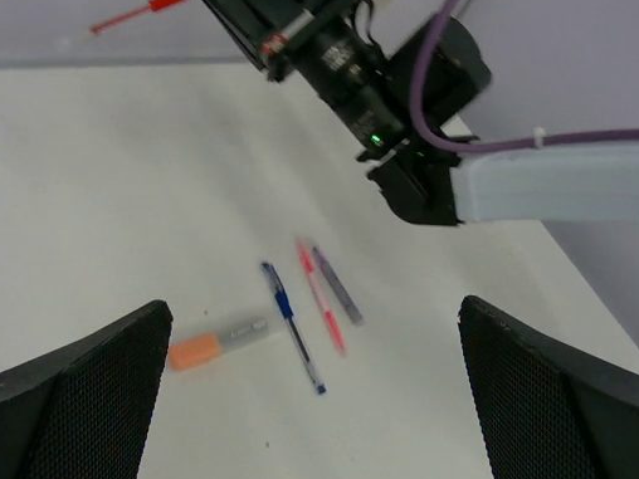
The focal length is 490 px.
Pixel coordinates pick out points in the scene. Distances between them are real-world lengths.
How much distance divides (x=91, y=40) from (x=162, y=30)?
0.093 metres

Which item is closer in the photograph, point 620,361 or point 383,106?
point 383,106

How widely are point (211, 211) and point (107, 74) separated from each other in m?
0.230

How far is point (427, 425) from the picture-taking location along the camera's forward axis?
503 millimetres

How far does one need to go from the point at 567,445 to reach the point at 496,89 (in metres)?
0.894

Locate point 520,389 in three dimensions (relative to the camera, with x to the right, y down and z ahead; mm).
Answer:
(42, 31, 103)

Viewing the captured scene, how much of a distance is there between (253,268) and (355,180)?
8.37 inches

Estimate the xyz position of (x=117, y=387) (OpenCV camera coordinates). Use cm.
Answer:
(-4.6, 3.4, 11.0)

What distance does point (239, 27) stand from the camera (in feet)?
1.289

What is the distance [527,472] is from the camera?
0.099 metres

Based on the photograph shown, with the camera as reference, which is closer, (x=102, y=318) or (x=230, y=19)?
(x=230, y=19)

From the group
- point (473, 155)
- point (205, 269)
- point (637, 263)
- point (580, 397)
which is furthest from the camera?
point (637, 263)

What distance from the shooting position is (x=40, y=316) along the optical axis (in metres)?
0.421

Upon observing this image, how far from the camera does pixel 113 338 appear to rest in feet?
0.361

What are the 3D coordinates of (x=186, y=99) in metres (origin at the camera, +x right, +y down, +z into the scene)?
(-0.171, -0.179, 0.634)

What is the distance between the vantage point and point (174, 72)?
0.654 meters

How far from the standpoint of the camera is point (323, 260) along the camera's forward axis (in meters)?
0.566

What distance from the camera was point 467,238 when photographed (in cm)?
68.8

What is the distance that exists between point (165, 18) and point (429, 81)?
1.425 feet

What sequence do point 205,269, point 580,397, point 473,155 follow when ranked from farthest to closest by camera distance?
1. point 205,269
2. point 473,155
3. point 580,397

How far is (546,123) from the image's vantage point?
819mm

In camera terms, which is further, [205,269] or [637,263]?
[637,263]

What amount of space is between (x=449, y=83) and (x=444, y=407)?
1.103ft
